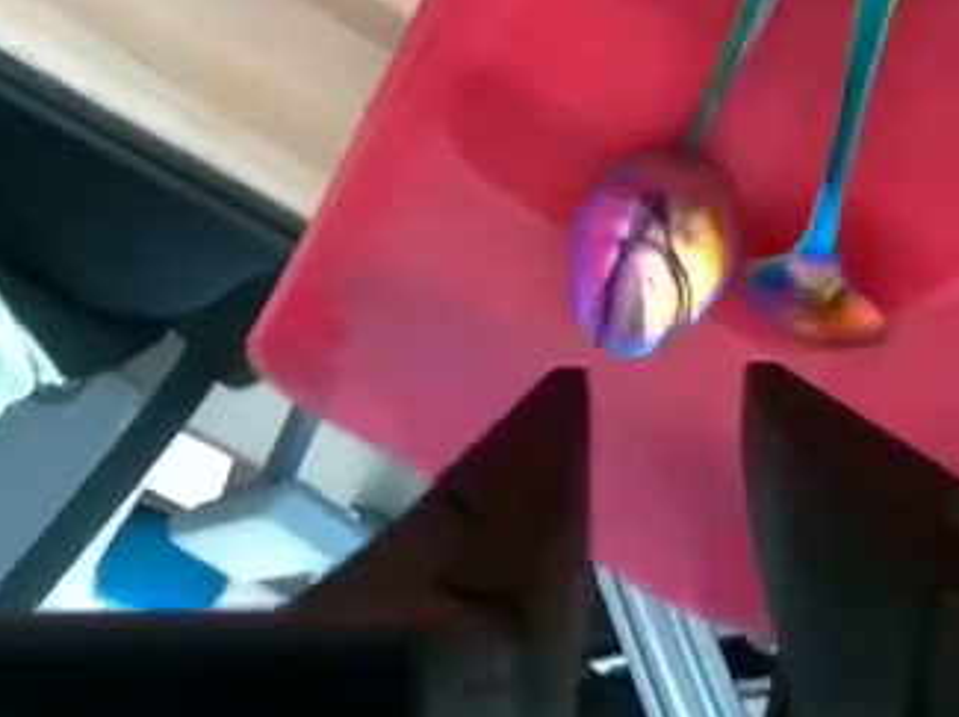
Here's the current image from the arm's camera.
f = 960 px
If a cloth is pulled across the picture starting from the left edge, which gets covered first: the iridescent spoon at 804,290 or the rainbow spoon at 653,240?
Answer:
The rainbow spoon.
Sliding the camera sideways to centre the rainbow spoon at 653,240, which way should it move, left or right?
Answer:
Right.
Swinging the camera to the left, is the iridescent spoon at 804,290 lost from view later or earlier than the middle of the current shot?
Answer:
Earlier.
